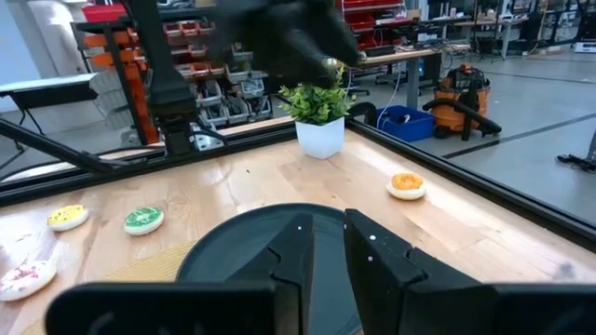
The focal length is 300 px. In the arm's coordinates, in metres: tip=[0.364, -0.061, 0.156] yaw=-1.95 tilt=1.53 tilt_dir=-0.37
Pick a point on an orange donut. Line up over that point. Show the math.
Orange donut: pixel (407, 184)
Spot straight below the gripper: below the picture
Error right in the picture ≈ 0.122 m
Error up in the picture ≈ 0.282 m
Picture right, in the arm's axes = (cos(yaw), sin(yaw)) = (cos(-1.95), sin(-1.95)) = (-0.370, -0.929)
Picture up, in the arm's axes = (-sin(yaw), cos(yaw)) = (0.929, -0.370)
Move = error right × picture right + error up × picture up = 0.122 × (-0.370, -0.929) + 0.282 × (0.929, -0.370) = (0.217, -0.218) m
Goal = tip + move = (0.364, -0.061) + (0.217, -0.218) = (0.581, -0.279) m
Distance to move = √(0.217² + (-0.218)²) = 0.308 m
Lined up already (within 0.02 m)? 0.308 ≥ 0.02, so no
